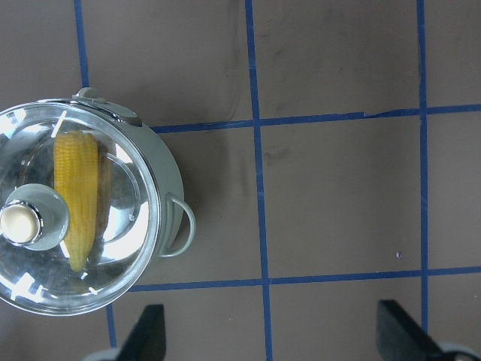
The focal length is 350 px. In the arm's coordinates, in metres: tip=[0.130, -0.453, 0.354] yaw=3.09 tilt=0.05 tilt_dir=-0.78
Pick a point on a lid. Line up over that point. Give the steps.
Lid: pixel (79, 198)
Where the gripper would land: (260, 206)
Error right in the image ≈ -0.213 m
Error up in the image ≈ 0.025 m
Image right, in the arm's axes = (cos(yaw), sin(yaw)) = (cos(3.09), sin(3.09)) = (-0.999, 0.052)
Image up, in the arm's axes = (-sin(yaw), cos(yaw)) = (-0.052, -0.999)
Move = error right × image right + error up × image up = -0.213 × (-0.999, 0.052) + 0.025 × (-0.052, -0.999) = (0.211, -0.036) m
Goal = tip + move = (0.130, -0.453) + (0.211, -0.036) = (0.341, -0.489) m
Distance to move = √(0.211² + (-0.036)²) = 0.214 m
Already lined up (within 0.02 m)? 0.214 ≥ 0.02, so no
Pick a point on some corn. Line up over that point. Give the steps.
Corn: pixel (76, 162)
Where the gripper would land: (260, 206)
Error right in the image ≈ -0.217 m
Error up in the image ≈ 0.069 m
Image right, in the arm's axes = (cos(yaw), sin(yaw)) = (cos(3.09), sin(3.09)) = (-0.999, 0.052)
Image up, in the arm's axes = (-sin(yaw), cos(yaw)) = (-0.052, -0.999)
Move = error right × image right + error up × image up = -0.217 × (-0.999, 0.052) + 0.069 × (-0.052, -0.999) = (0.213, -0.080) m
Goal = tip + move = (0.130, -0.453) + (0.213, -0.080) = (0.343, -0.533) m
Distance to move = √(0.213² + (-0.080)²) = 0.228 m
Already lined up (within 0.02 m)? 0.228 ≥ 0.02, so no
